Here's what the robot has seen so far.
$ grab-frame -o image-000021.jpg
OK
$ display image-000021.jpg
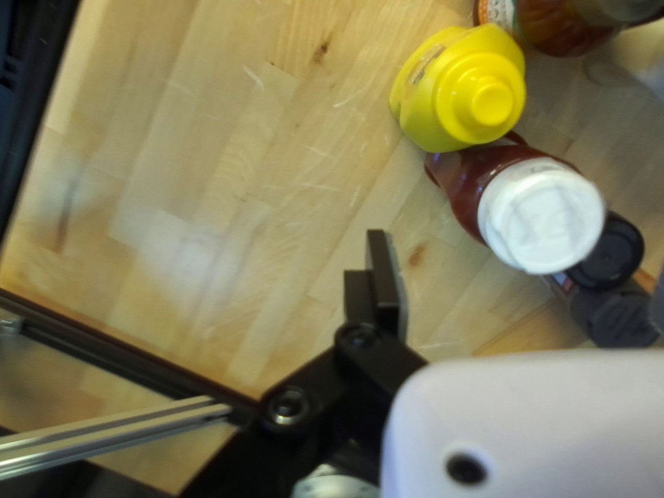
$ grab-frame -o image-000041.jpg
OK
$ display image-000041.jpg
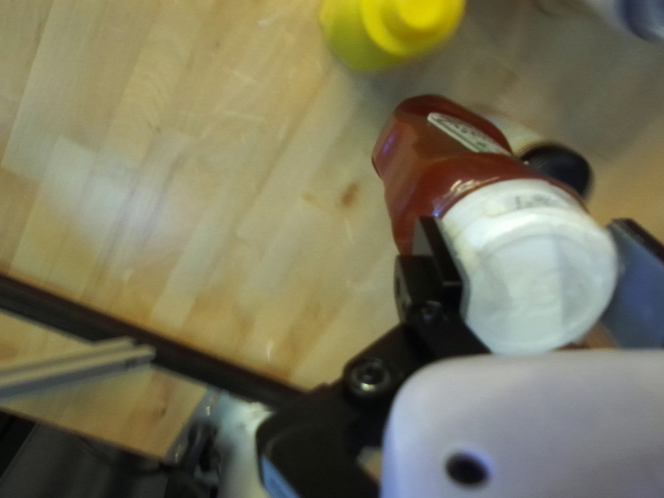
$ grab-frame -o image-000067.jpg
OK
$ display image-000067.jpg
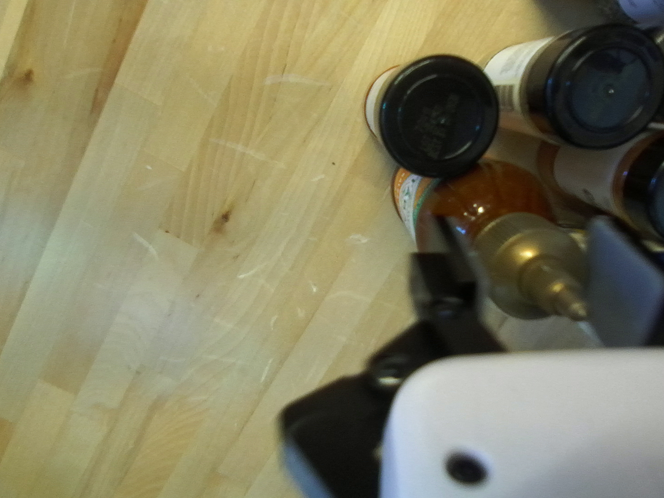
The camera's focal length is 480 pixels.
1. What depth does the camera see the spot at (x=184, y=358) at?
roughly 330 millimetres
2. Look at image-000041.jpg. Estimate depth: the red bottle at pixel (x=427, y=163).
roughly 191 millimetres
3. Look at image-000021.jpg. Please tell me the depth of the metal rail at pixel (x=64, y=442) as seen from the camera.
roughly 335 millimetres
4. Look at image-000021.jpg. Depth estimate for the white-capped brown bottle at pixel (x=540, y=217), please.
roughly 224 millimetres
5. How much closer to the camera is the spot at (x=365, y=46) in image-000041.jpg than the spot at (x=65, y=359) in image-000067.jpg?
124 millimetres
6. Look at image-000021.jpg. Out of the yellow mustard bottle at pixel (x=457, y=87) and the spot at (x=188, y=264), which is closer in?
the yellow mustard bottle at pixel (x=457, y=87)
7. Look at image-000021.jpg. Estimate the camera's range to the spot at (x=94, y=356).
roughly 424 millimetres
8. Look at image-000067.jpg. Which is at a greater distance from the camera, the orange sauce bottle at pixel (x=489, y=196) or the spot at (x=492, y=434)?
the orange sauce bottle at pixel (x=489, y=196)
